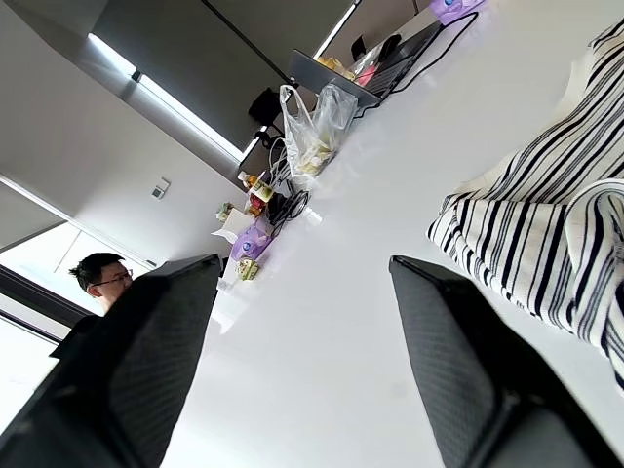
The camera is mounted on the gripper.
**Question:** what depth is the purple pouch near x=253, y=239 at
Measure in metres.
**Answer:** 0.763 m

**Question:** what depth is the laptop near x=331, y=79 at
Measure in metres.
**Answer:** 0.750 m

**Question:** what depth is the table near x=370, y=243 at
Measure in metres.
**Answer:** 0.366 m

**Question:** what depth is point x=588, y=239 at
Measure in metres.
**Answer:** 0.148 m

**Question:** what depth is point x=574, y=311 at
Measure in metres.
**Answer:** 0.142 m

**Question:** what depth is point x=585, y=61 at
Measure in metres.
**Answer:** 0.233 m

